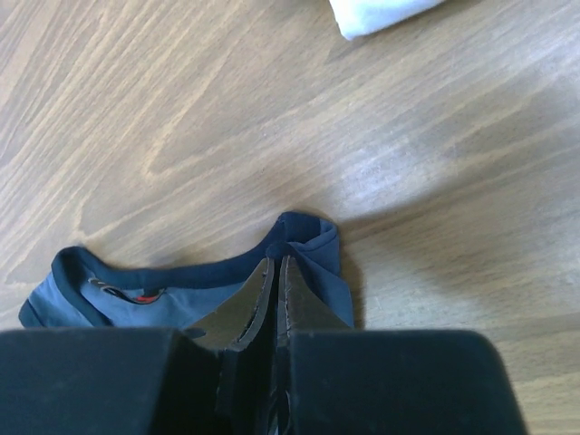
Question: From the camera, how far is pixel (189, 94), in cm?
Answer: 19.5

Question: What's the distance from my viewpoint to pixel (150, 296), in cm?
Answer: 24.7

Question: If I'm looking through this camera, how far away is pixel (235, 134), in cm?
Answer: 18.6

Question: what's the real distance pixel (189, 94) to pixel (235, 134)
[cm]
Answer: 3.7

